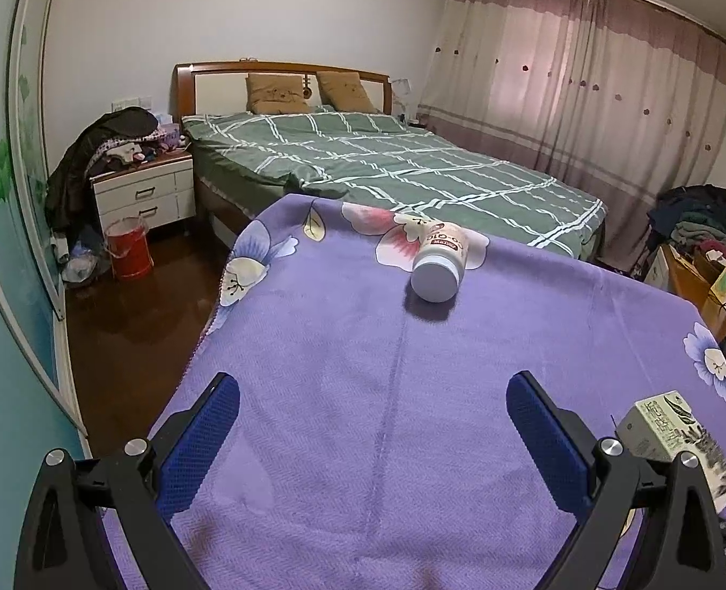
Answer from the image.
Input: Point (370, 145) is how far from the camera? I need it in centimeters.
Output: Somewhere near 172.5 cm.
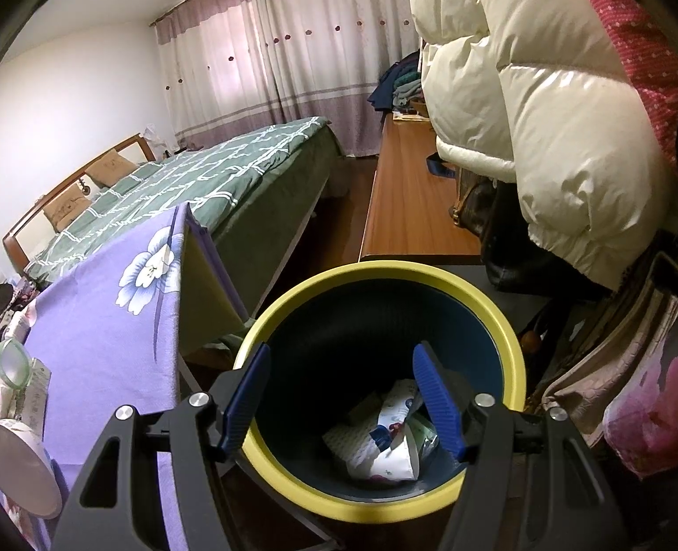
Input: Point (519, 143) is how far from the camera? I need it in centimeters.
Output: Somewhere near 12.8 cm.
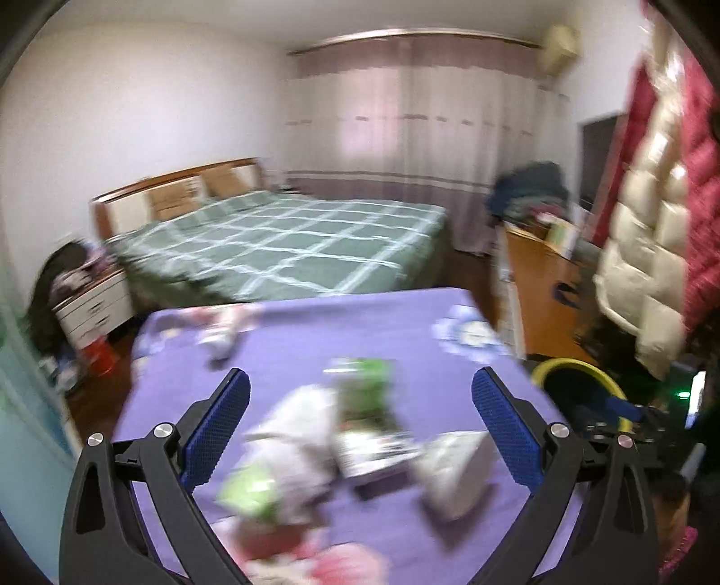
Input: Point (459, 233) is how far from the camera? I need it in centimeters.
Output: Somewhere near 278.8 cm.
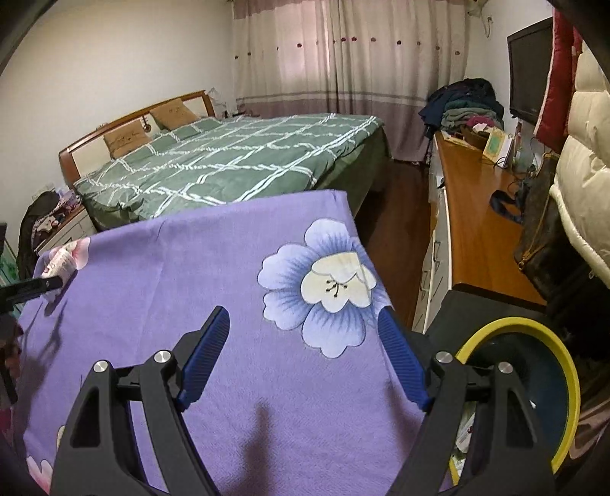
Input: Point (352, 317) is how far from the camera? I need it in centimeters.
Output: Somewhere near 17.2 cm.
